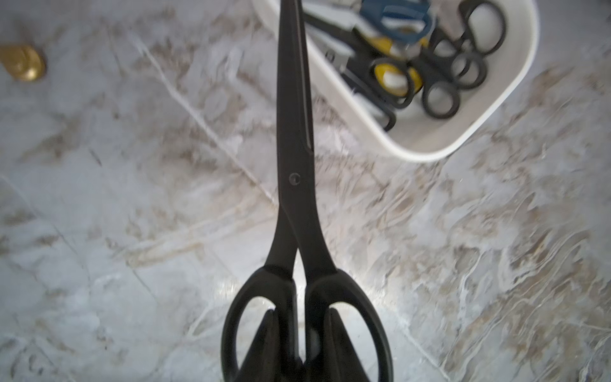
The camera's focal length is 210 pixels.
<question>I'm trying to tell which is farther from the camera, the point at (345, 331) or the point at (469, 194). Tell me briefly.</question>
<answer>The point at (469, 194).</answer>
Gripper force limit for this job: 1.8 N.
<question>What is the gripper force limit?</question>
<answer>The gripper force limit is 1.8 N.</answer>
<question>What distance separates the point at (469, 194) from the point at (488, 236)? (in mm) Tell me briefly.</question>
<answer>Just about 55 mm.</answer>
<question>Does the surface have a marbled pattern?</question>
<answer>Yes, it does.</answer>
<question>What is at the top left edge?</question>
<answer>A small shiny gold-colored object</answer>
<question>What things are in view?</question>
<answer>Large black scissors, a white container holding smaller scissors, and a gold-colored object on a marbled surface.</answer>
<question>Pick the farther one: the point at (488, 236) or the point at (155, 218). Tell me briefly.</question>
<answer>The point at (488, 236), I'd say.</answer>
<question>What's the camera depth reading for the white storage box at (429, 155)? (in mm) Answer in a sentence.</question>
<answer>It's 168 mm away.</answer>
